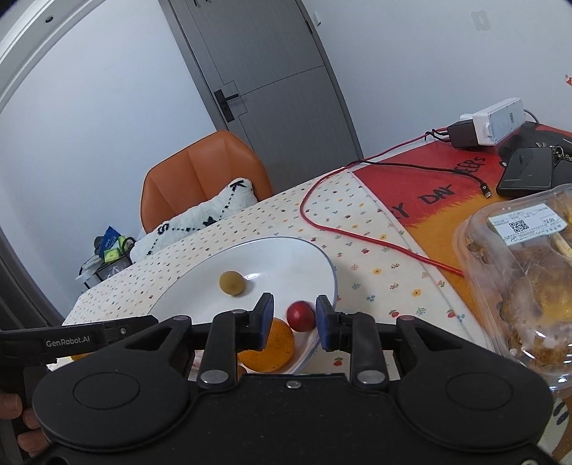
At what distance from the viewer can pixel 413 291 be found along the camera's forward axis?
0.20 m

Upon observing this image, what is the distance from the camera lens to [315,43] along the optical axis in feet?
4.84

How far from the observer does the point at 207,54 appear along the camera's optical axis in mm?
1408

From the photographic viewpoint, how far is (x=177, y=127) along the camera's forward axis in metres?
1.61

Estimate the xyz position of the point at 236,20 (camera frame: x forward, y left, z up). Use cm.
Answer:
(132.4, 38.2, 143.8)

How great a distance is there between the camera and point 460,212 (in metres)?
0.26

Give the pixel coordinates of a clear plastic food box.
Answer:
[518,272]

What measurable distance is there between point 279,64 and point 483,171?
64.93 inches

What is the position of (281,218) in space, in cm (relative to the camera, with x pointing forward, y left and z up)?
(41.5, 1.9, 2.7)

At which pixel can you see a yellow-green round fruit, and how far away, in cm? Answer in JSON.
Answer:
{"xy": [232, 283], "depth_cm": 27.1}

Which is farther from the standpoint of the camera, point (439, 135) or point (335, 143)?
point (335, 143)

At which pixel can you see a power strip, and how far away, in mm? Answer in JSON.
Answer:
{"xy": [497, 122], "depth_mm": 299}

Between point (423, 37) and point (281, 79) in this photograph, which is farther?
point (281, 79)

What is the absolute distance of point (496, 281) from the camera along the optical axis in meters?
0.12

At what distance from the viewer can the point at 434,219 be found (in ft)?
0.88

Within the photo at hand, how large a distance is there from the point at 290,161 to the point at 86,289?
2.04 meters

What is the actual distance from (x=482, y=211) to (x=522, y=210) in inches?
1.43

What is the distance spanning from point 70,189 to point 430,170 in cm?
242.9

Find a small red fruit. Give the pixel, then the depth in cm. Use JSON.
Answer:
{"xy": [301, 316], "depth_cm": 18.2}

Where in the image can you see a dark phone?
(526, 174)

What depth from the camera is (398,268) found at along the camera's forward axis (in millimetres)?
229

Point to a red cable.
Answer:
[358, 237]

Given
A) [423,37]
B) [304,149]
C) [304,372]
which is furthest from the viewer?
[304,149]
